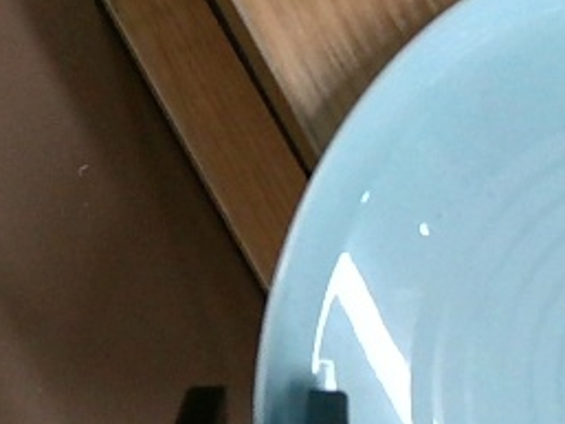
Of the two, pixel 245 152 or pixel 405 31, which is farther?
pixel 245 152

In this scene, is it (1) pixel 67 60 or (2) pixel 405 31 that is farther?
(1) pixel 67 60

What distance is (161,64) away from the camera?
1.015ft

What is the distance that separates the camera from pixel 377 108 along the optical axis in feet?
0.513

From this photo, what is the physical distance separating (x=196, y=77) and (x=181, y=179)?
39mm

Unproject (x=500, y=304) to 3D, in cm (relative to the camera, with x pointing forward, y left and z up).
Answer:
(17.6, -4.5, -1.9)

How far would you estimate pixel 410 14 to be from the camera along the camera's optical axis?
0.175 m

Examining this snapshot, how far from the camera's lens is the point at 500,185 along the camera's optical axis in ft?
0.571

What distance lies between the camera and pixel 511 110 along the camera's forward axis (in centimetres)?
17.2

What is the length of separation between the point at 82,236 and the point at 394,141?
0.584 feet

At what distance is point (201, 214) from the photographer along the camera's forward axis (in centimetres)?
32.6

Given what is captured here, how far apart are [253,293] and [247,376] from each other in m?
0.031

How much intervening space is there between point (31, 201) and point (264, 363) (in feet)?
0.604

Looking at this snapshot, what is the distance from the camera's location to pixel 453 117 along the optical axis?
0.169 metres

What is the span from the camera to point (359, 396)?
0.553ft

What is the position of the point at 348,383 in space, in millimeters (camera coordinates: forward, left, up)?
(168, -13, -33)

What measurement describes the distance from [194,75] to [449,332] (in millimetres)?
171

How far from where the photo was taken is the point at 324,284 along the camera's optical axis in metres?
0.165

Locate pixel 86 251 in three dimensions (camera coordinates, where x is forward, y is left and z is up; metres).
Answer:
(0.316, 0.071, -0.014)

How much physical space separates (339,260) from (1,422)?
0.623ft
